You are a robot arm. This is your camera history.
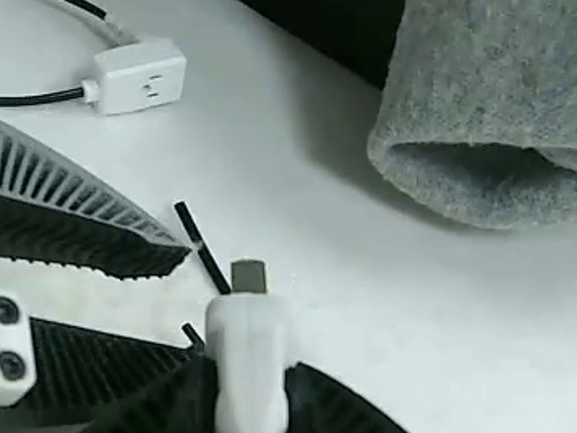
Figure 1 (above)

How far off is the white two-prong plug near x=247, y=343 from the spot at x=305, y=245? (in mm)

251

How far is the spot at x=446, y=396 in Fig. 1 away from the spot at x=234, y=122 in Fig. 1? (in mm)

198

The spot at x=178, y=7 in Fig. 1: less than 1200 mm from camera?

Yes

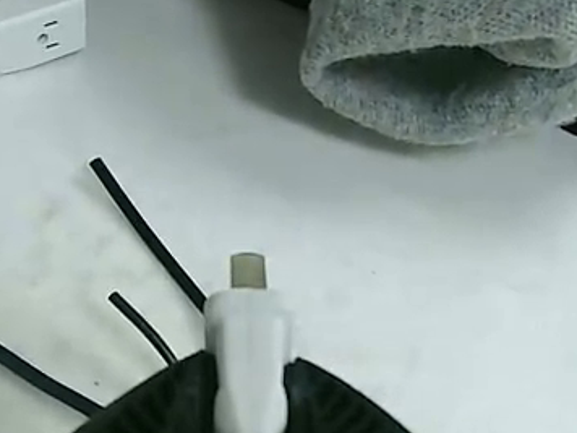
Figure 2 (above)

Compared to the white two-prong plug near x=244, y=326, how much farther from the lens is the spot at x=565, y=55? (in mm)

170

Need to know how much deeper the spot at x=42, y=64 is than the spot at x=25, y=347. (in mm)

113

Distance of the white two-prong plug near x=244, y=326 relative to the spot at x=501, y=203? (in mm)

289

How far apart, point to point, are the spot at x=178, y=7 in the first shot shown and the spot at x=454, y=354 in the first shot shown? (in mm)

296

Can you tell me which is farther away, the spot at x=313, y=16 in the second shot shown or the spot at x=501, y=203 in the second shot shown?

spot at x=501, y=203 in the second shot shown

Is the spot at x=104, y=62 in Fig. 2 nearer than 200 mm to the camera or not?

No

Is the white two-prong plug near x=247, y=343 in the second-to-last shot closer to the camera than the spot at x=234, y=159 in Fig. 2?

Yes

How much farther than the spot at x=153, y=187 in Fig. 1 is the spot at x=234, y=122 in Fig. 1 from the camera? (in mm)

63

